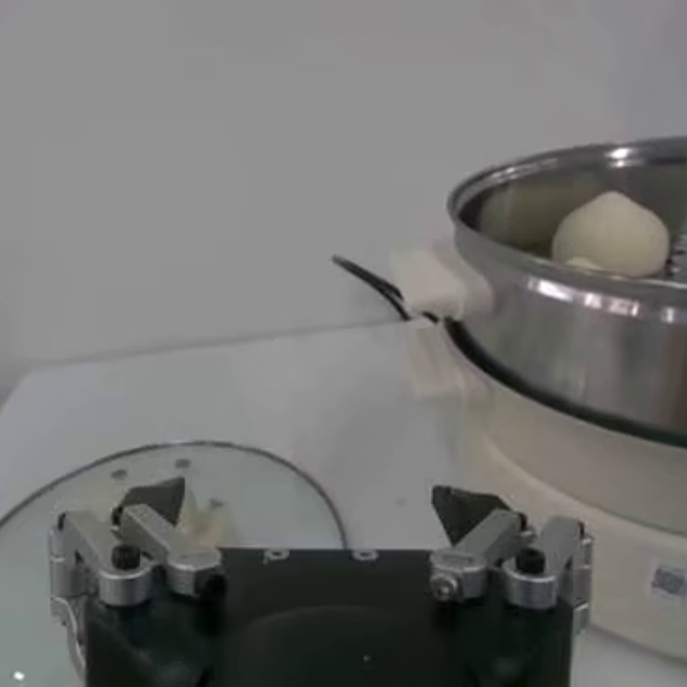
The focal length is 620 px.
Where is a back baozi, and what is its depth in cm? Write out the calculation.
Position in the image: (609, 232)
Endpoints: (562, 221), (669, 245)
Apparent size = √((669 - 562)² + (245 - 221)²) = 110 px
True size ≈ 7.1 cm
Depth = focal length × true size / apparent size = 620 × 7.1 / 110 = 40.0 cm
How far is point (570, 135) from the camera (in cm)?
62.5
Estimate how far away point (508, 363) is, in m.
0.326
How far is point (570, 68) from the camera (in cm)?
59.3
